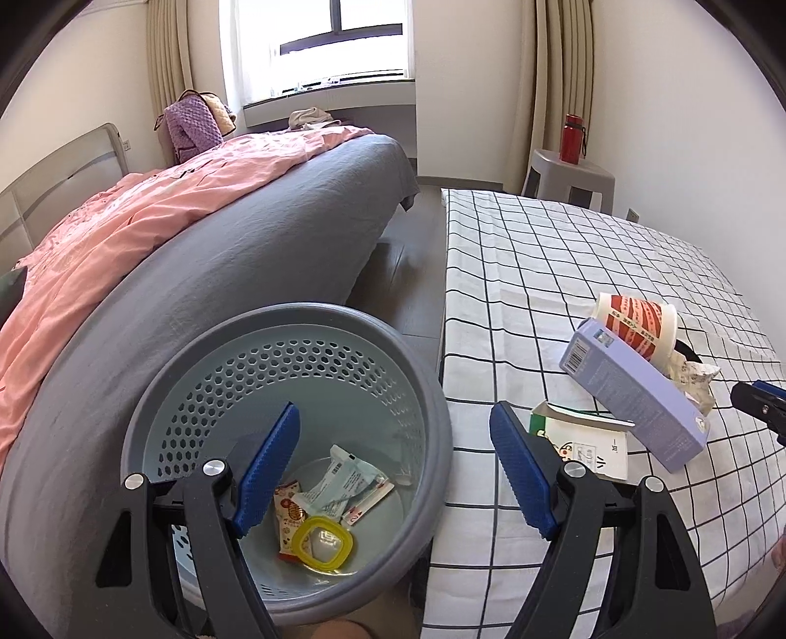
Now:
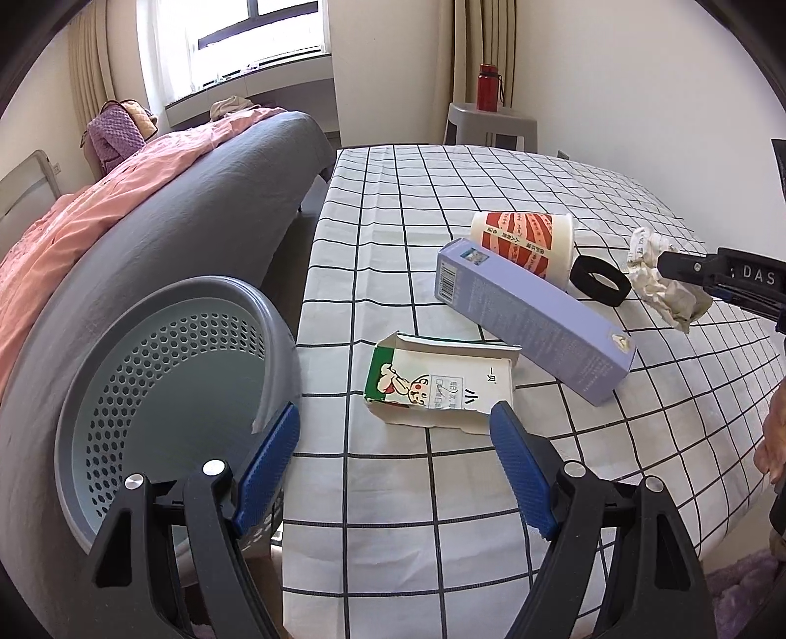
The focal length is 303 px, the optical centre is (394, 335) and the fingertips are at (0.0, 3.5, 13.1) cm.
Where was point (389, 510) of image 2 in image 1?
[524, 553]
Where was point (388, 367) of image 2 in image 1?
[543, 433]
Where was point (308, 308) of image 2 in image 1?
[452, 362]
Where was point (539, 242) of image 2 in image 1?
[651, 330]
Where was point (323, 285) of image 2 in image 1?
[464, 340]
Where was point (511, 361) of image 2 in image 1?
[626, 434]
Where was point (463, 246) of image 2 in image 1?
[593, 326]
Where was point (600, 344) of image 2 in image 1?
[688, 425]
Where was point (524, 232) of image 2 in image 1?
[640, 320]
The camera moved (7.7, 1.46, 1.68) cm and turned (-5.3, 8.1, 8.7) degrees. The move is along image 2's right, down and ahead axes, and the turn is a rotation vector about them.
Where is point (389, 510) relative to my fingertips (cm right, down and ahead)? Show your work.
In image 1: (524, 553)
Lens distortion: too large to triangulate
Depth by eye ≈ 13.6 cm
Right of the camera ≈ -0.2 cm
Down from the camera ≈ 8.9 cm
Offset = (right, down, depth) − fingertips = (-0.2, 8.9, 13.6) − (0.0, 3.5, 13.1) = (-0.2, 5.4, 0.5) cm
Would closing now pinch that exact spot? no
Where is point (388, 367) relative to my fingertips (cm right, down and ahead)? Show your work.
In image 1: (543, 433)
Lens distortion: too large to triangulate
Depth by eye ≈ 16.3 cm
Right of the camera = (x − centre x) × depth / focal length = (388 − 394) × 16.3 / 303 = -0.3 cm
Down from the camera = (y − centre y) × depth / focal length = (367 − 335) × 16.3 / 303 = 1.7 cm
Offset = (right, down, depth) − fingertips = (-0.3, 1.7, 16.3) − (0.0, 3.5, 13.1) = (-0.3, -1.8, 3.2) cm
Would closing now pinch that exact spot? no
